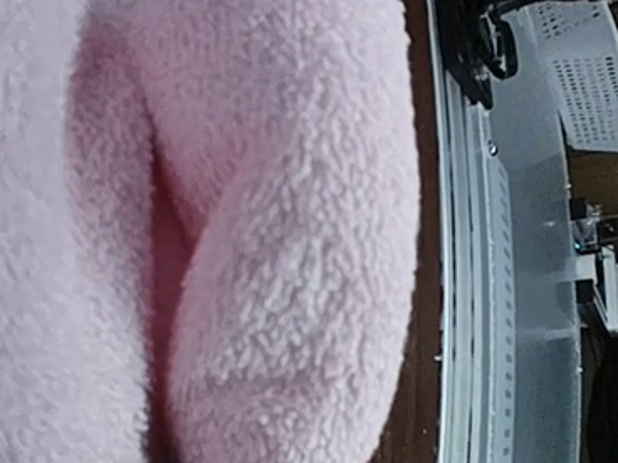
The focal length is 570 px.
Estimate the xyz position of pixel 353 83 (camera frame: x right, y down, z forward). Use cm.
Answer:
(0.6, -2.0, 7.6)

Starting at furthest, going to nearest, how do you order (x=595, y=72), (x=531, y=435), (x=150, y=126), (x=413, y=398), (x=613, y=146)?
(x=613, y=146) > (x=595, y=72) > (x=531, y=435) > (x=413, y=398) > (x=150, y=126)

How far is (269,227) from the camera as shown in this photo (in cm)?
7.4

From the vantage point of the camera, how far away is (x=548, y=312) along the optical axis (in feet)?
1.579

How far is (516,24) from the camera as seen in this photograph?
560 millimetres

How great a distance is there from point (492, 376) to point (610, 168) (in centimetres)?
248.6

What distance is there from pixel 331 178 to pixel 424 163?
184 mm

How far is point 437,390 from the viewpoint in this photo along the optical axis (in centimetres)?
23.2

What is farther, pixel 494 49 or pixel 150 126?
pixel 494 49

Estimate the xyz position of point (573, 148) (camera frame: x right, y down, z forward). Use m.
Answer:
(0.425, -0.130, 0.835)

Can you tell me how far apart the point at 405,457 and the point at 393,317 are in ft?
0.460

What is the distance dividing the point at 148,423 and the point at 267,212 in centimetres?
3.6

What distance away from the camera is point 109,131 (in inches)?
3.14

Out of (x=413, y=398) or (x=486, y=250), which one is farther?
(x=486, y=250)

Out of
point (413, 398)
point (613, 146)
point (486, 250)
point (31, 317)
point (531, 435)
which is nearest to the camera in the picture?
point (31, 317)

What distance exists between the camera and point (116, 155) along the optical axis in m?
0.080

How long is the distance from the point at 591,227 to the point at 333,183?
0.760 m

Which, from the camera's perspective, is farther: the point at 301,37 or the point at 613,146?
the point at 613,146

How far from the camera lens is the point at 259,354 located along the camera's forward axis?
0.247ft

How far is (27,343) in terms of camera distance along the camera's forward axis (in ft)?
0.185

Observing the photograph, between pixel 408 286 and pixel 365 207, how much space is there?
17 millimetres

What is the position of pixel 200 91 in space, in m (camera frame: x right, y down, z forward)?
(-0.015, -0.020, 0.077)

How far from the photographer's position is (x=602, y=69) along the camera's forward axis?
64.0cm
